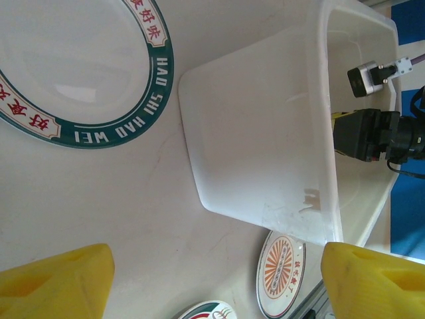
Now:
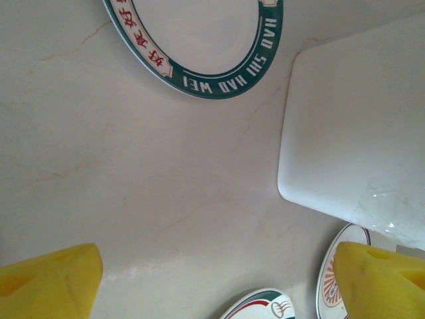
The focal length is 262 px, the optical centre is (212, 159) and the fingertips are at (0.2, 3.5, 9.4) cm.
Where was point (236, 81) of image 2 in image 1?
[134, 123]
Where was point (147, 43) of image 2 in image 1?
[27, 109]
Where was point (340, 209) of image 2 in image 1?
[254, 221]
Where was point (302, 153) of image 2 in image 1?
[211, 177]
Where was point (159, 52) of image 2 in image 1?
[43, 114]
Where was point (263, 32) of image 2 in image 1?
[157, 71]
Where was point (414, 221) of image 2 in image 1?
[301, 230]
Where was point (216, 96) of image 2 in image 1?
[113, 143]
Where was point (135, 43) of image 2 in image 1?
[10, 114]
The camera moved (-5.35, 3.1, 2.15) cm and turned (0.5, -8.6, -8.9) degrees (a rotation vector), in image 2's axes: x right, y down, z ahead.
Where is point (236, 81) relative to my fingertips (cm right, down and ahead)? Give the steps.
In image 1: (134, 123)
Lens distortion: small
Corrected for the turn = (134, 123) rotated by (-0.5, 8.6, 8.9) degrees = (181, 118)
Disparity in x = 181 - 236 = -55 px
Pixels from centre = 181 - 212 = -31 px
Depth = (focal length · move right - pixels from centre · move ahead) / disparity = (262 · (-5.35) - (-31) · 2.15) / (-55) = (-1401.7 - (-66.65)) / (-55) = -1335.05 / (-55) = 24.3 cm
Right of the camera = (x - centre x) · depth / focal length = (236 - 212) · 24.3 / 262 = 2.2 cm
Down from the camera = (y - centre y) · depth / focal length = (81 - 159) · 24.3 / 262 = -7.2 cm
Offset = (right, down, depth) - fingertips = (2.2, -7.2, 24.3) - (0.2, 3.5, 9.4) = (2.0, -10.7, 14.9) cm
Is that point where the fingertips would close? no
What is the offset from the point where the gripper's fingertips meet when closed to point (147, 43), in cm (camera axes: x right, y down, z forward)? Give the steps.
In image 1: (27, 109)
Lens distortion: small
Corrected for the turn = (27, 109) rotated by (-0.5, 8.6, 8.9) degrees = (89, 93)
Disparity in x = 89 - 147 = -58 px
Pixels from centre = 89 - 212 = -123 px
Depth = (focal length · move right - pixels from centre · move ahead) / disparity = (262 · (-5.35) - (-123) · 2.15) / (-58) = (-1401.7 - (-264.45)) / (-58) = -1137.25 / (-58) = 19.6 cm
Right of the camera = (x - centre x) · depth / focal length = (147 - 212) · 19.6 / 262 = -4.9 cm
Down from the camera = (y - centre y) · depth / focal length = (43 - 159) · 19.6 / 262 = -8.7 cm
Offset = (right, down, depth) - fingertips = (-4.9, -8.7, 19.6) - (0.2, 3.5, 9.4) = (-5.1, -12.2, 10.2) cm
Is that point where the fingertips would close? no
